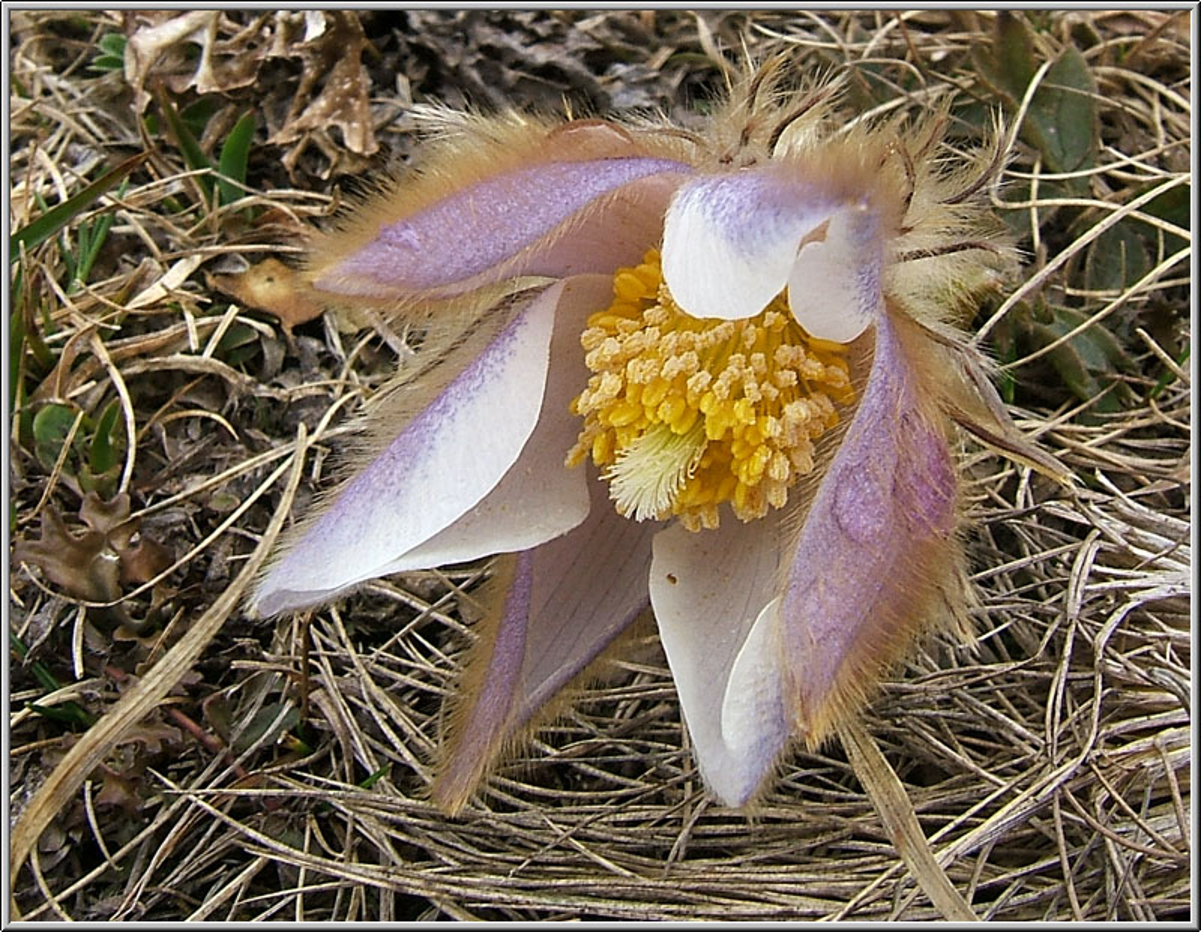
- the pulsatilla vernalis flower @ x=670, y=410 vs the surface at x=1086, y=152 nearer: pulsatilla vernalis flower @ x=670, y=410
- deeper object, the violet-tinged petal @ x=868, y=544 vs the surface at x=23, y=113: surface at x=23, y=113
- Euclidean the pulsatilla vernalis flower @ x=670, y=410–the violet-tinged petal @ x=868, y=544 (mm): 16
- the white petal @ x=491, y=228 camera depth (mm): 119
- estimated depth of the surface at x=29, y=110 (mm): 172
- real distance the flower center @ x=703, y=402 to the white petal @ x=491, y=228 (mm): 18
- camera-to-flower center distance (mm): 119
